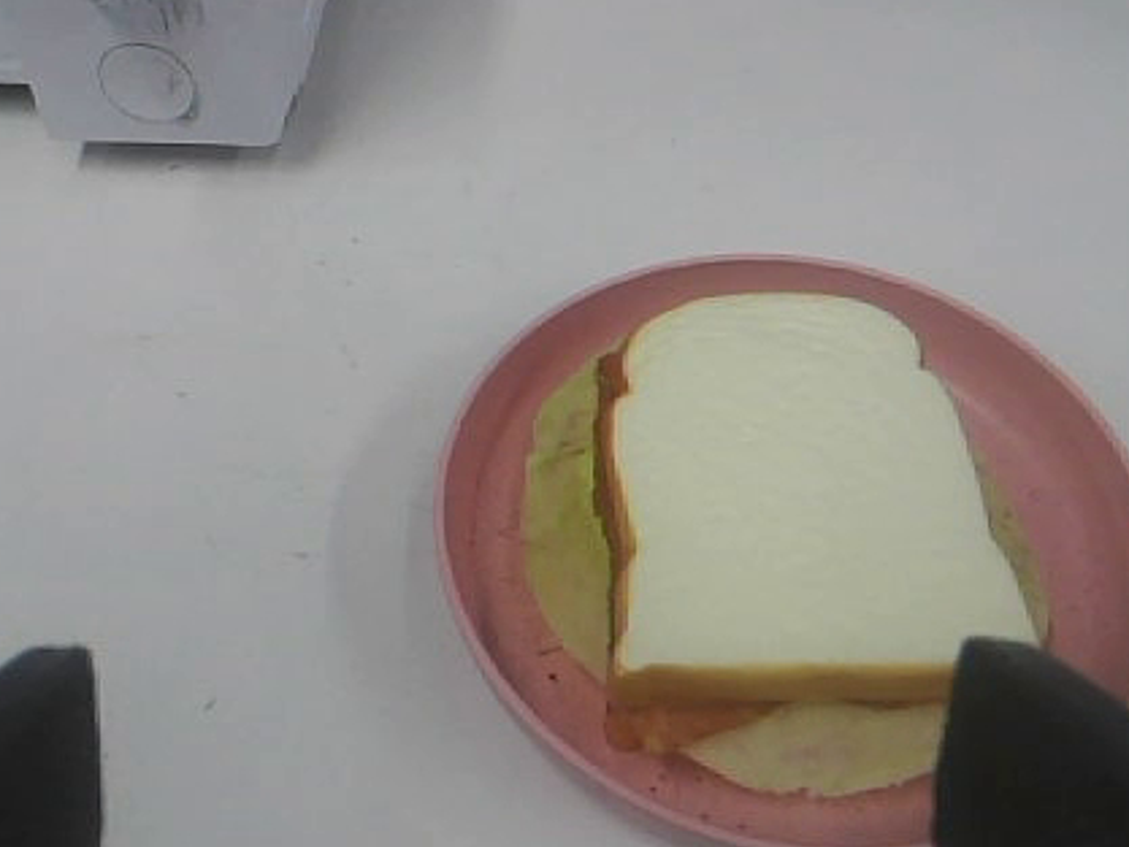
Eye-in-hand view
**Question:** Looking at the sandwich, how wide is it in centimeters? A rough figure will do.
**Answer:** Something like 13 cm.

